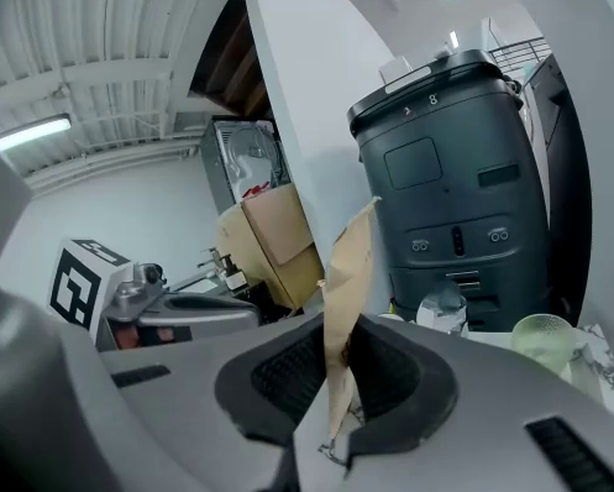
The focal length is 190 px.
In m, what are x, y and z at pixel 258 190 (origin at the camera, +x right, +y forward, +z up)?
(-0.297, 1.100, 0.324)

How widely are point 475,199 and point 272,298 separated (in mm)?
768

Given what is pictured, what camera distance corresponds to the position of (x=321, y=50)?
70.3 centimetres

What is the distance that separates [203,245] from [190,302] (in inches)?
122.89

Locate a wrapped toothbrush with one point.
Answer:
(349, 275)

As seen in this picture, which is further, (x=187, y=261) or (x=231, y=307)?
(x=187, y=261)

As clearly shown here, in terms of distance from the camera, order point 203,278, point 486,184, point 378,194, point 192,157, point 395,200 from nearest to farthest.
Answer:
point 486,184 < point 395,200 < point 378,194 < point 203,278 < point 192,157

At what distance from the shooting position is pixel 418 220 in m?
0.489

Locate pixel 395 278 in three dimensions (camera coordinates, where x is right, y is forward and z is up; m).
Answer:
(0.328, 0.652, -0.130)

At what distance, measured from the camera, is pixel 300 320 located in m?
0.104

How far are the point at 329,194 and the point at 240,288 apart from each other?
1.645ft

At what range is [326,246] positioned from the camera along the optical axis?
0.713 metres

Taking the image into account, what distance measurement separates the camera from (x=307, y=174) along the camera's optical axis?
64.2 centimetres

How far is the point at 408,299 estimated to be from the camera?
62.6cm

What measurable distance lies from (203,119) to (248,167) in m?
1.595

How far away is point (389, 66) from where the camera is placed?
1.122 m

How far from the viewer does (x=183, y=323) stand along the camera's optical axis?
0.445 feet

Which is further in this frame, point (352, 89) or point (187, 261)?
point (187, 261)
